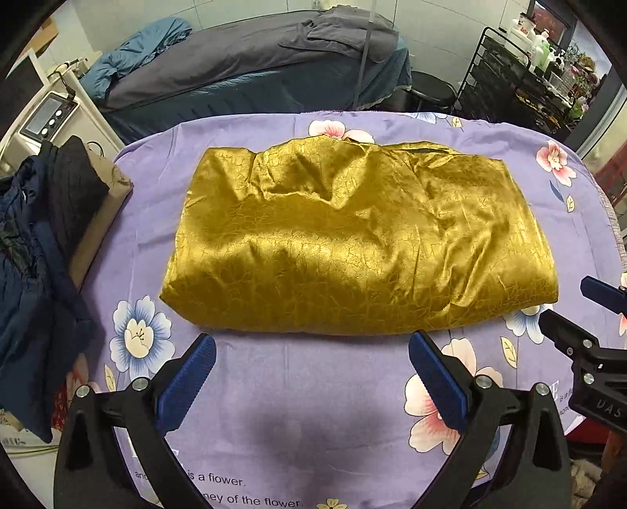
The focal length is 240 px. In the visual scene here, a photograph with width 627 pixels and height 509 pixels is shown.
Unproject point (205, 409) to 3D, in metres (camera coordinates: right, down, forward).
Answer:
(-0.139, 0.191, 0.250)

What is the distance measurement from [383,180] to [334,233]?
104 mm

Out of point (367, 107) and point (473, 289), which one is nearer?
point (473, 289)

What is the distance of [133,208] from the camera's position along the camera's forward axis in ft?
1.174

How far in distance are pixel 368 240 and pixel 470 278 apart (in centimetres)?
13.1

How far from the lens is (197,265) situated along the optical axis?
0.208m

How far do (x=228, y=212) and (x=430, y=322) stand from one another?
0.251 meters

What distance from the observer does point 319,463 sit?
22.5 centimetres

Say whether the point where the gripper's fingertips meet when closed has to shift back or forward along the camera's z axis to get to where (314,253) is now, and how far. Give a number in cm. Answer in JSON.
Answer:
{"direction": "forward", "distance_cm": 8.6}

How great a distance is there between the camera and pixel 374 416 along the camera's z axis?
0.248 metres

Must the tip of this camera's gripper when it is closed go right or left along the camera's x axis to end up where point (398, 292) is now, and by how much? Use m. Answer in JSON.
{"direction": "right", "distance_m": 0.083}

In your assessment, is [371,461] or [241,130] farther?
[241,130]

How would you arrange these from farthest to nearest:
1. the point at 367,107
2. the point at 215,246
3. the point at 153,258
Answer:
the point at 367,107 > the point at 153,258 > the point at 215,246

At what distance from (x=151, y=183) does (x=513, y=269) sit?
61.1 centimetres

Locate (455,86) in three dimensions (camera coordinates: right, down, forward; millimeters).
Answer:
(907, -1126, 1013)

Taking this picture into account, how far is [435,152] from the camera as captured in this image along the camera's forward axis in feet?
1.059

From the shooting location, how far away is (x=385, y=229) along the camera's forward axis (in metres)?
0.236

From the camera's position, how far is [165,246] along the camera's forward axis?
329mm

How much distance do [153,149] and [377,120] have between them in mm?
492

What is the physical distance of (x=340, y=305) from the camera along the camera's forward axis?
0.724ft

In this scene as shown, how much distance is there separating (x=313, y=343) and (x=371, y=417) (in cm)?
12.3

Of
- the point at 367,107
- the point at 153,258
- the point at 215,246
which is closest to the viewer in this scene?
the point at 215,246

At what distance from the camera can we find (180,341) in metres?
0.281

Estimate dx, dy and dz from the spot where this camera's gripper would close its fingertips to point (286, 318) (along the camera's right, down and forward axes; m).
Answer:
(-0.026, 0.020, 0.101)

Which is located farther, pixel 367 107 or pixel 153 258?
pixel 367 107

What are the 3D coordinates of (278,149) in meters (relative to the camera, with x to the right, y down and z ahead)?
(-0.044, -0.145, 0.281)

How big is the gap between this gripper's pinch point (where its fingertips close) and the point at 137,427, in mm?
102
